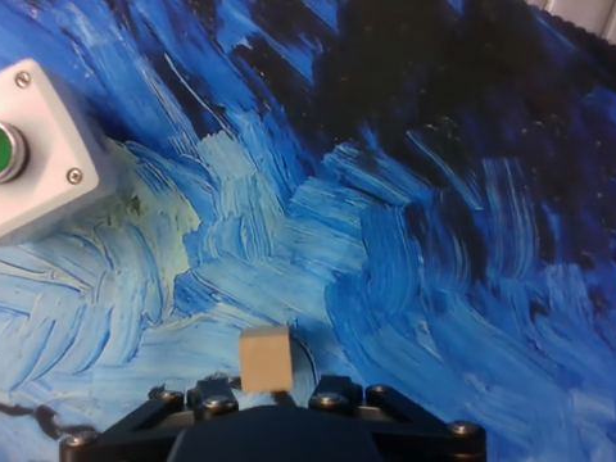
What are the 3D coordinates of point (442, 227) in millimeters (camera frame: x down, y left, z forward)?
(-2, -81, 353)

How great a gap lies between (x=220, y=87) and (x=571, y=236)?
0.23 m

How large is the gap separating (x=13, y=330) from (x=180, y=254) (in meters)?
0.11

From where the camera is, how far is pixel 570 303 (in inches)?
14.13

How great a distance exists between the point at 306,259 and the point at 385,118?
0.10 meters

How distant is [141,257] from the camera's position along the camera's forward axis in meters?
0.34

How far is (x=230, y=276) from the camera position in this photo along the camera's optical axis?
345 mm

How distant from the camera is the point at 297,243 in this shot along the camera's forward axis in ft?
1.14

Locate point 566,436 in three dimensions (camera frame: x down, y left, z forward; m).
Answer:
(0.124, -0.156, 0.360)

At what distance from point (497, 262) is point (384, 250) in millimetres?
68

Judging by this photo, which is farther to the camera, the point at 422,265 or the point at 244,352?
the point at 422,265

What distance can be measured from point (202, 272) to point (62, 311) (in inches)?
3.36

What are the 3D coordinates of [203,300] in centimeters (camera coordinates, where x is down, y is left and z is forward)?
(4.2, 6.3, 34.4)

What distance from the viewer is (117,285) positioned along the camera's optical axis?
0.34 metres

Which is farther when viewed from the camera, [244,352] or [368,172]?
[368,172]

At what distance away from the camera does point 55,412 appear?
0.34m

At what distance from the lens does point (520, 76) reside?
35.5 cm

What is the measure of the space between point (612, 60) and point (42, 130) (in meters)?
0.33

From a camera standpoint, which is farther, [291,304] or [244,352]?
[291,304]

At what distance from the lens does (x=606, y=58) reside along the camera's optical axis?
0.36 metres

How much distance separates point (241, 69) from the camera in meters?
0.34
